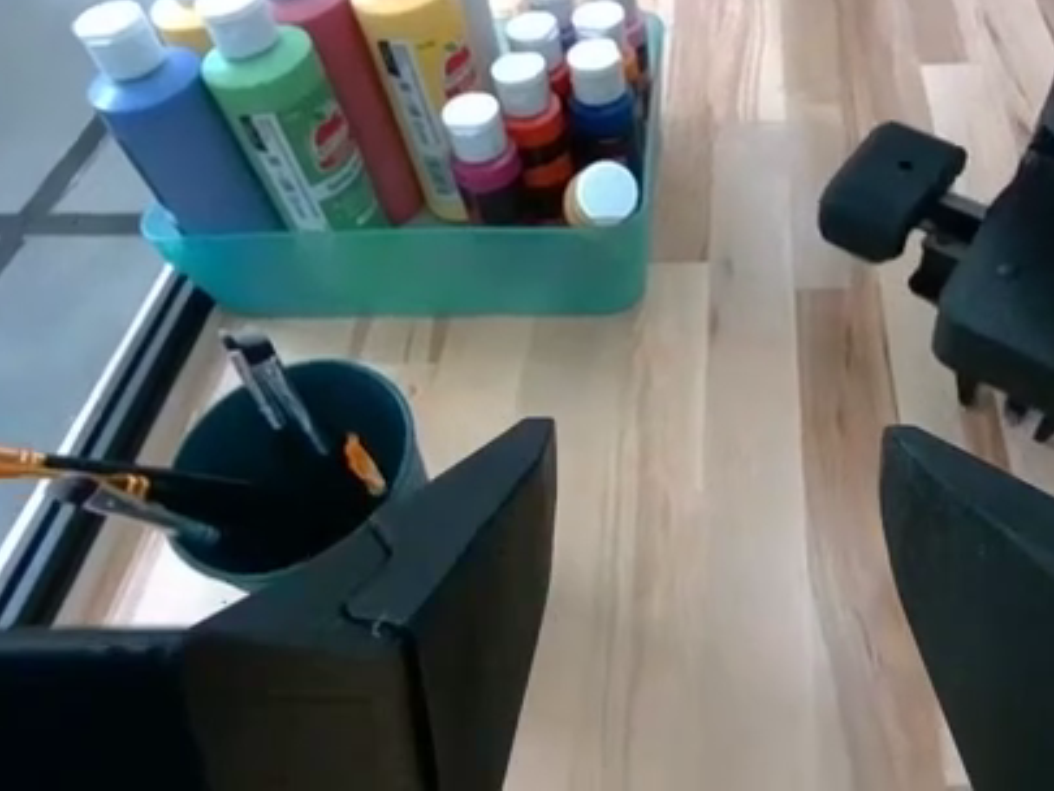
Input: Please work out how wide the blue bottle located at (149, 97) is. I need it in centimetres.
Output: I'd put it at 4.5 centimetres.
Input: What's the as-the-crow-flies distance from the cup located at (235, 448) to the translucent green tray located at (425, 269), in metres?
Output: Somewhere around 0.147 metres.
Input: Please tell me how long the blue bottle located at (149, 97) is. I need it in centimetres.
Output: It's about 10.9 centimetres long.
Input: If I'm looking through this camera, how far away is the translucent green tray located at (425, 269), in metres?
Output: Roughly 0.416 metres from the viewpoint.
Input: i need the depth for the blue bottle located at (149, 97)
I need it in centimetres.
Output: The depth is 35.9 centimetres.
